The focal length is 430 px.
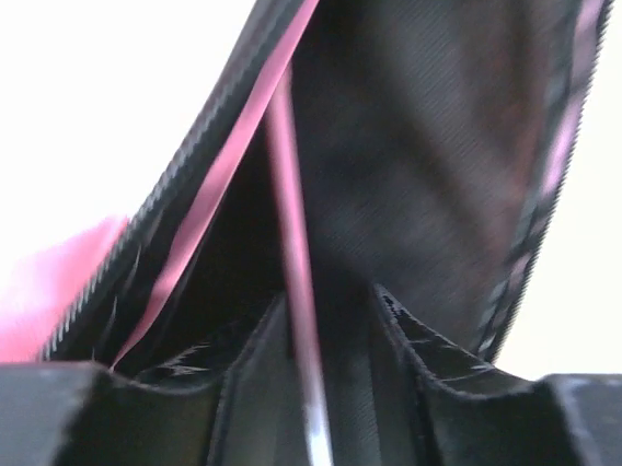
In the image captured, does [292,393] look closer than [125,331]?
No

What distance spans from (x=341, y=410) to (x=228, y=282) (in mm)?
58

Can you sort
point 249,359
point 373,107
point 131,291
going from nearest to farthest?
point 249,359 < point 131,291 < point 373,107

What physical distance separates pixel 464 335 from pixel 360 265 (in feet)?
0.14

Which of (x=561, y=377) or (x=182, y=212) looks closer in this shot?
(x=561, y=377)

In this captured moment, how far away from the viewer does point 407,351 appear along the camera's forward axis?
85mm

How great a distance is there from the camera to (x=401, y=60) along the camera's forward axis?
126 mm

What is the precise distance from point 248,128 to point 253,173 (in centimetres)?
2.4

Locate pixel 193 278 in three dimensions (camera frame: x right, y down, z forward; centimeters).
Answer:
(-3.7, 1.4, 13.6)

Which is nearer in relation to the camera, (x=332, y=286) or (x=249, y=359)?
(x=249, y=359)

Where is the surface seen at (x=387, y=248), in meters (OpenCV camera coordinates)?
(0.024, 0.005, 0.136)

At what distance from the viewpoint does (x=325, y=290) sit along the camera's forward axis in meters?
0.14

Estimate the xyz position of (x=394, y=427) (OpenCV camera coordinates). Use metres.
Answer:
(0.018, 0.042, 0.090)

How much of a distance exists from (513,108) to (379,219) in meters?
0.05

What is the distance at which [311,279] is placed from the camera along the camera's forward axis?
0.451 feet

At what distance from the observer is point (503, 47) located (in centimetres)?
12.4

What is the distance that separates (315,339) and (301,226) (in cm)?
3.8

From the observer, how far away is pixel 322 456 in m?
0.14

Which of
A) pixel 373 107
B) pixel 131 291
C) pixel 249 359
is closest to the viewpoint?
pixel 249 359

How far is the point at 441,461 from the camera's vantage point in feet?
0.19

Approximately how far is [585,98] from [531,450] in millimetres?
120

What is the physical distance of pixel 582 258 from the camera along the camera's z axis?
0.13 metres

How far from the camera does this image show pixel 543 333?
0.14 metres
